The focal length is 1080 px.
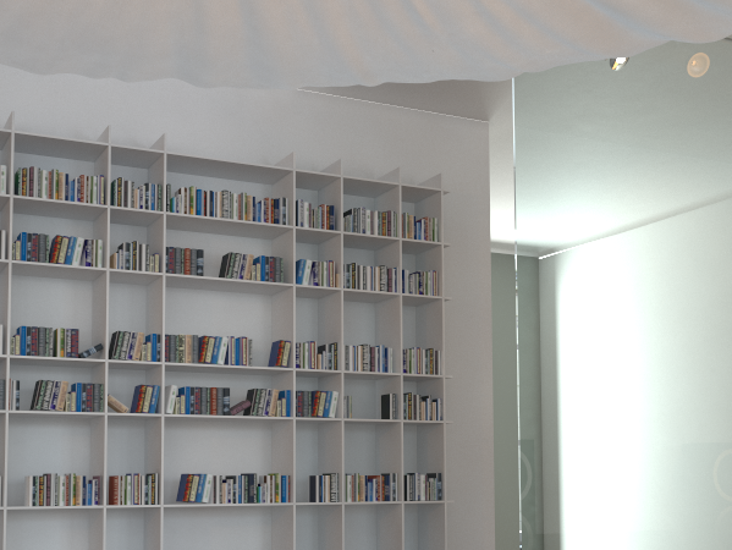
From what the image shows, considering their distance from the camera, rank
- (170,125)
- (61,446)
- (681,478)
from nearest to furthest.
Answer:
(681,478) < (61,446) < (170,125)

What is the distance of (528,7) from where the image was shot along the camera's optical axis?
28.0 inches

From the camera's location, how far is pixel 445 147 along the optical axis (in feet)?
16.1

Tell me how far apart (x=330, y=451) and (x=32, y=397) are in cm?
116

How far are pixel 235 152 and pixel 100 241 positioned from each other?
77 cm

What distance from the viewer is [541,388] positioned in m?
2.13

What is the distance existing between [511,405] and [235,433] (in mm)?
3638

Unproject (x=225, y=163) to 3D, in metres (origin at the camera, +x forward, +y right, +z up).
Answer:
(4.19, -0.53, 0.42)

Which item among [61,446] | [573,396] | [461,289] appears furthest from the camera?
[461,289]

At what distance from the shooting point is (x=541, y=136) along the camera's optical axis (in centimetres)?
221

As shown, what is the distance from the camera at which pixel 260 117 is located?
4521 mm

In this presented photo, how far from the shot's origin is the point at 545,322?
7.01ft

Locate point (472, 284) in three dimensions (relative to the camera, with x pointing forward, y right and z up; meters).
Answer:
(4.85, 0.47, -0.04)

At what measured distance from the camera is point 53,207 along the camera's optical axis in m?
3.92

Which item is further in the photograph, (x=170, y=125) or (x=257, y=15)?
(x=170, y=125)

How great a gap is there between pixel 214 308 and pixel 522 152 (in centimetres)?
225

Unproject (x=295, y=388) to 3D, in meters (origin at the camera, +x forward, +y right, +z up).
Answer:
(4.13, -0.27, -0.43)

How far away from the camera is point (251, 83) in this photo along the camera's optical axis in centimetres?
96

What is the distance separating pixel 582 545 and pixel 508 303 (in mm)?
5722

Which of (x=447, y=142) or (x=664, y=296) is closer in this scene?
(x=664, y=296)

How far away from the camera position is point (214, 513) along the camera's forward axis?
4129 millimetres

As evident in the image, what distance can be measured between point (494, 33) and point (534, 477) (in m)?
1.50

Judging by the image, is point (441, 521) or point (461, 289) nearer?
point (441, 521)
